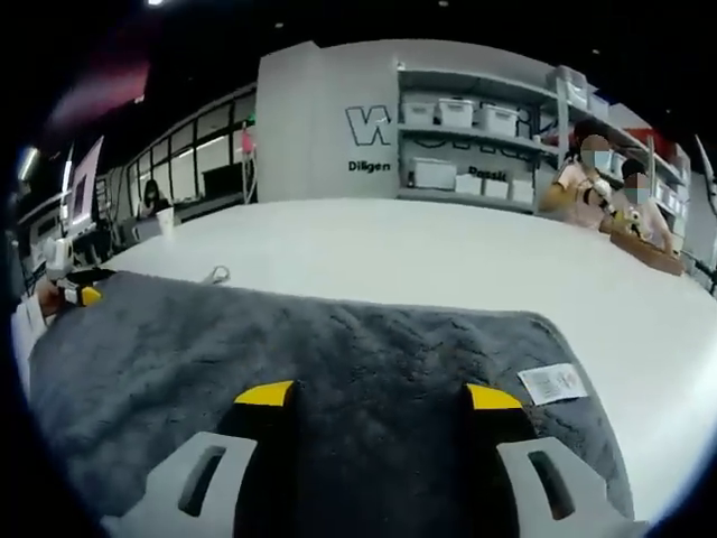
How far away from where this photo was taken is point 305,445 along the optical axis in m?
0.088

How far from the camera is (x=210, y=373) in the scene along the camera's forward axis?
0.121 m

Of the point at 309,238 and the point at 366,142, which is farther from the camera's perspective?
the point at 366,142

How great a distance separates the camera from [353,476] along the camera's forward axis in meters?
0.074

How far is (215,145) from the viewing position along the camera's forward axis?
294.4 cm

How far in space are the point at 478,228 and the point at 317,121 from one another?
2.523 m

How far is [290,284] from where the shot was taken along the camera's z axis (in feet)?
0.794

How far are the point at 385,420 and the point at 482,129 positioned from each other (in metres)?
2.160

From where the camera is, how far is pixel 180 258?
334 mm

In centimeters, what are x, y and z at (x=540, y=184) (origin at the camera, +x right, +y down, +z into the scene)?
(100.3, -56.1, 106.0)

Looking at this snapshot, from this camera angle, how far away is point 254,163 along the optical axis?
223.9 cm

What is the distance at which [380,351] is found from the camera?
149 mm

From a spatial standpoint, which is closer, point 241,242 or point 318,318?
point 318,318

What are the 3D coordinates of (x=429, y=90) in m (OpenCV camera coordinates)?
(0.604, -1.953, 1.824)

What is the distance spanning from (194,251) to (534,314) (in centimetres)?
53.8

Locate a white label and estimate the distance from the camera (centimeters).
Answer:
(552, 383), 10.6 centimeters

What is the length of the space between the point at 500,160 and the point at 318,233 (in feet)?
8.165

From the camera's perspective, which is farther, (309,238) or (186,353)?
(309,238)
